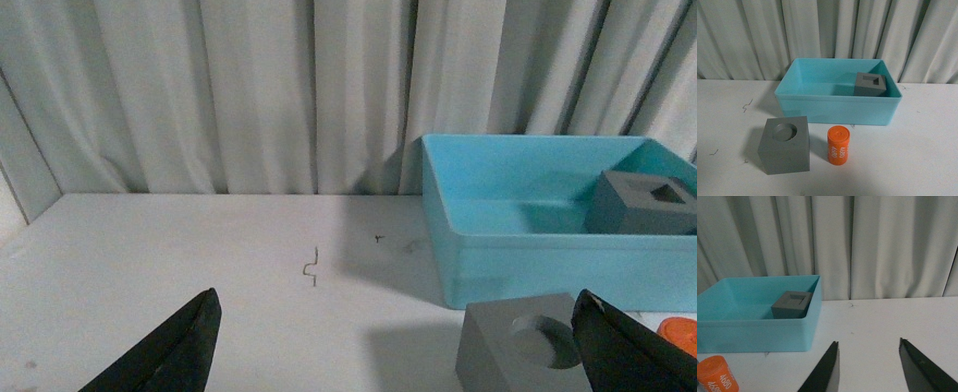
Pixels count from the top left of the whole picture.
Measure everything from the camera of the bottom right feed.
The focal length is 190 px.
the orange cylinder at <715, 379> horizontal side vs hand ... left
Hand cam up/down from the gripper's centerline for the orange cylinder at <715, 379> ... down
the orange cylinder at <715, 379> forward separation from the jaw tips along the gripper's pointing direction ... 14 cm
